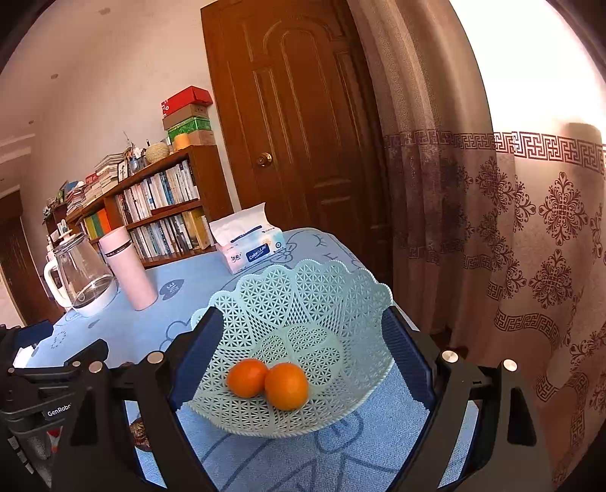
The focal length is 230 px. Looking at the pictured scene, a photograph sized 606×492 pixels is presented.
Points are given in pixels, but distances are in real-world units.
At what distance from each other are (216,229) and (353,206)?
0.850 m

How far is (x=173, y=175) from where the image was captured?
3.439 feet

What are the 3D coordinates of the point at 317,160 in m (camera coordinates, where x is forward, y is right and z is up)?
(1.091, 0.084, 0.430)

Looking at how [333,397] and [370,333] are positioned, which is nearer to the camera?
[333,397]

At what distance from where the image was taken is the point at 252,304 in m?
0.285

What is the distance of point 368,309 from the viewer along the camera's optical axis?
0.223 meters

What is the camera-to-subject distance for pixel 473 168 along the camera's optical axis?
52.6cm

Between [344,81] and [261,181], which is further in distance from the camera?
[261,181]

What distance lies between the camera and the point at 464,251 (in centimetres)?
66.0

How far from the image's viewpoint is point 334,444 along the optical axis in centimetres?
12.9

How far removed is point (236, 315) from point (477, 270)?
2.575 ft

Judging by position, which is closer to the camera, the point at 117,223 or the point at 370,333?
the point at 370,333

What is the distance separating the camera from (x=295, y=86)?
0.949 meters

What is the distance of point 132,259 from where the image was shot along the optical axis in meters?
0.357

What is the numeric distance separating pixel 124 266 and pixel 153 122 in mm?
1185

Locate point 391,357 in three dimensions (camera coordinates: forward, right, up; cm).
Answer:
(14.1, 6.3, -7.7)

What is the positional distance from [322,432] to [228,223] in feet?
1.307

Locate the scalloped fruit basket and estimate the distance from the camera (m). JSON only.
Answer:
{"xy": [303, 325], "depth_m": 0.267}
